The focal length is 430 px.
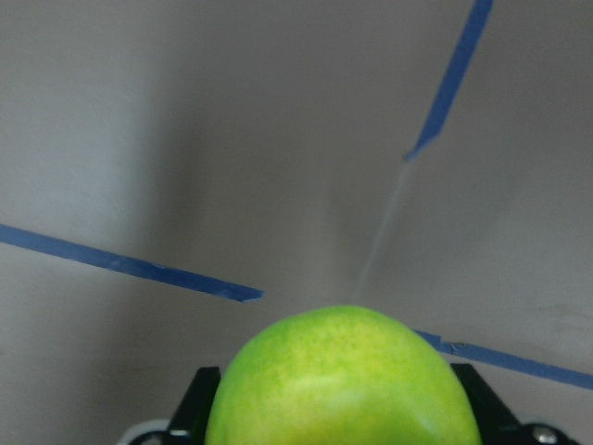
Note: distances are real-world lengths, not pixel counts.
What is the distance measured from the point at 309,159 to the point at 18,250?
157mm

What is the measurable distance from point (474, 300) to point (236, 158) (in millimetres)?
152

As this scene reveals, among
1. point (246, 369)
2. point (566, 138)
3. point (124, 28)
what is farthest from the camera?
point (566, 138)

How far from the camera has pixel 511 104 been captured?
0.21 meters

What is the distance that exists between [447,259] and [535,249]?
1.91 inches

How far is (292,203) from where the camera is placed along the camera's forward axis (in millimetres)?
222

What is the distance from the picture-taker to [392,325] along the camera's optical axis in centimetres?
17.5

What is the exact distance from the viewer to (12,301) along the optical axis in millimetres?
229

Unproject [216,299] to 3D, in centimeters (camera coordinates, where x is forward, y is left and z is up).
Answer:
(23.3, 4.5, -4.1)

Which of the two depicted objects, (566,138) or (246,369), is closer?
(246,369)

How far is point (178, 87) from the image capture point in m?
0.20

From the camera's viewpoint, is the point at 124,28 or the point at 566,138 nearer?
the point at 124,28

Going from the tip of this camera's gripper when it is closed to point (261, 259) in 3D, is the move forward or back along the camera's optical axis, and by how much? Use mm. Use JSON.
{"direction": "forward", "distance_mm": 68}

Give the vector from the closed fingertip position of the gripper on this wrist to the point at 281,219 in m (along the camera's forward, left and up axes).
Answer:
(0.064, 0.022, 0.060)

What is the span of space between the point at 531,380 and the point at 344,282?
13.1 cm

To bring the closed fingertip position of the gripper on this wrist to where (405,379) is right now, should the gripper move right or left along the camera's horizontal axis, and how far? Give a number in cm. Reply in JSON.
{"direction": "right", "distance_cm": 2.5}

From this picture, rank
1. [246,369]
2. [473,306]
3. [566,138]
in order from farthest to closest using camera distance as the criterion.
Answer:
1. [473,306]
2. [566,138]
3. [246,369]

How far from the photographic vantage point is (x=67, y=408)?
246 millimetres

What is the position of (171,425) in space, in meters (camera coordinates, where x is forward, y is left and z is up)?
(0.114, 0.034, -0.053)

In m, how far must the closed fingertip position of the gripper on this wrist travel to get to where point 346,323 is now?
0.02

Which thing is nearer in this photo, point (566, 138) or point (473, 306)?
point (566, 138)

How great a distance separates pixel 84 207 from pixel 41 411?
12.6cm

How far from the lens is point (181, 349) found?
240mm

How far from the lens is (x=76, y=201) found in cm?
21.8

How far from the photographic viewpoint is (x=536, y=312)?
0.24 metres

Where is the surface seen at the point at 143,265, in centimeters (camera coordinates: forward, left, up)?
(22.7, 8.2, -2.2)

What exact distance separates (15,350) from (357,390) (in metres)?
0.20
